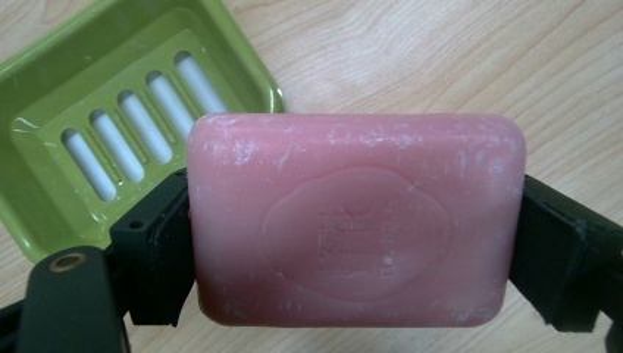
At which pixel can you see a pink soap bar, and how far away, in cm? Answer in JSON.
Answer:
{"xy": [356, 221], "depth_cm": 6.9}

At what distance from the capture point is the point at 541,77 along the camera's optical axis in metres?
0.17

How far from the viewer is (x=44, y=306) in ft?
0.17

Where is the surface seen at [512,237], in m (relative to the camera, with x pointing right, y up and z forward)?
(0.047, -0.014, 0.074)

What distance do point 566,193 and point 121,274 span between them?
0.676ft

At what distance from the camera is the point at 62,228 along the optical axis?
14.9cm

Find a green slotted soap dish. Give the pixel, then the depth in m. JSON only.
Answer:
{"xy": [50, 199], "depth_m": 0.152}

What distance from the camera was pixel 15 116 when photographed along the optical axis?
0.500ft

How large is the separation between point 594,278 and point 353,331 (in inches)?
5.24

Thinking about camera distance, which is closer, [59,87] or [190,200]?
[190,200]

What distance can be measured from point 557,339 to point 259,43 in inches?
8.93

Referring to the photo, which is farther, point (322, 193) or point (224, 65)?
point (224, 65)

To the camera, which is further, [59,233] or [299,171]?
[59,233]

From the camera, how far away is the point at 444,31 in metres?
0.17

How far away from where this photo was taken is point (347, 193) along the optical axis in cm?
6.8

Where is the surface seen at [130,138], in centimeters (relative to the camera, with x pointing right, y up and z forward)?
(-9.2, 1.9, 16.1)

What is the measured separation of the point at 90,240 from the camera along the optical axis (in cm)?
15.6

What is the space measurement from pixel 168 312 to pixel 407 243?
55 millimetres

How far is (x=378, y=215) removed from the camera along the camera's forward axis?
0.226 feet
